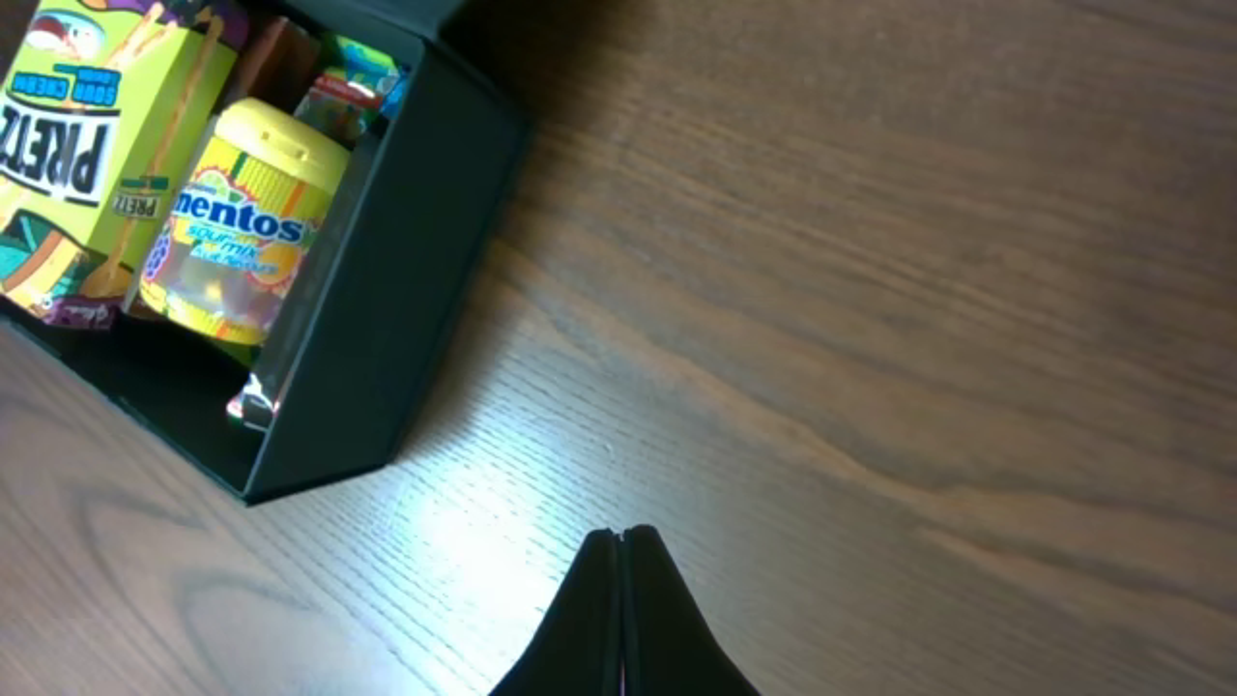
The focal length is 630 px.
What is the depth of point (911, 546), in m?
0.231
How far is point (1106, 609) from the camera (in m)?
0.212
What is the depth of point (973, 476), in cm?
22.5
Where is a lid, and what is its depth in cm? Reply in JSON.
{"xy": [256, 126], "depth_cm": 24.0}
